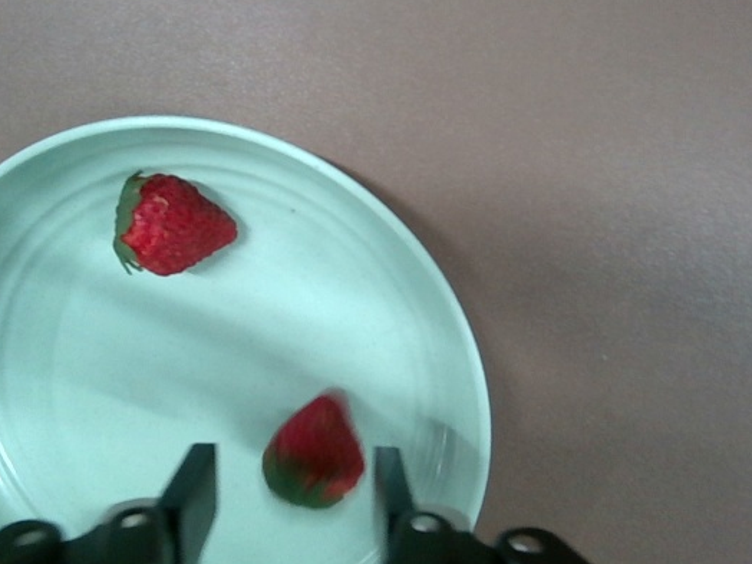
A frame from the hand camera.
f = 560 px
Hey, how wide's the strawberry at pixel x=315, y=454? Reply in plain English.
The physical width of the strawberry at pixel x=315, y=454 comes out to 3.5 cm.
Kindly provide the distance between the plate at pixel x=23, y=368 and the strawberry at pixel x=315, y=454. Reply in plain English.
A straight line from the plate at pixel x=23, y=368 to the strawberry at pixel x=315, y=454 would be 11.3 cm long.
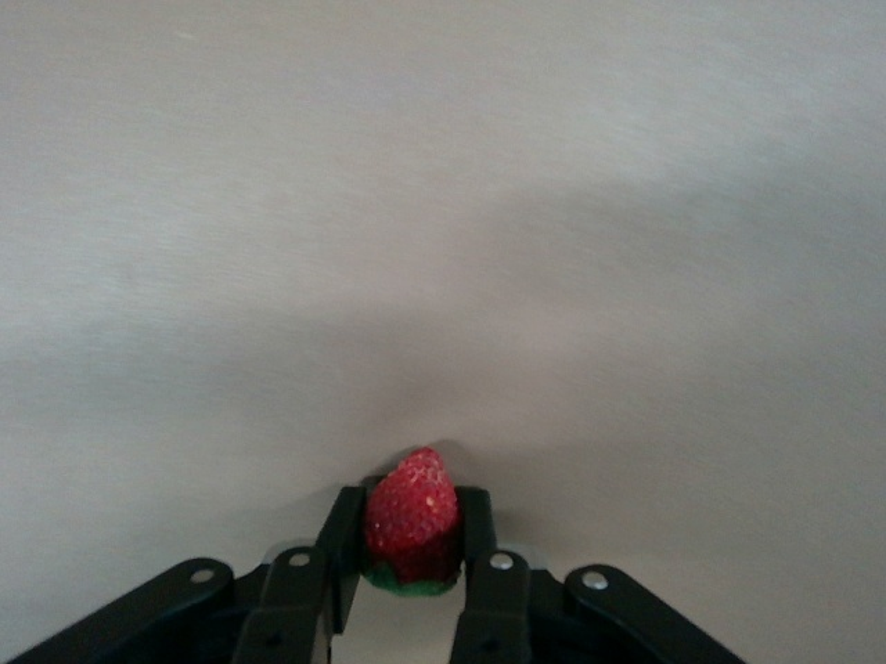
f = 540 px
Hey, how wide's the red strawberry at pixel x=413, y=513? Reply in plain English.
The physical width of the red strawberry at pixel x=413, y=513 comes out to 2.6 cm.
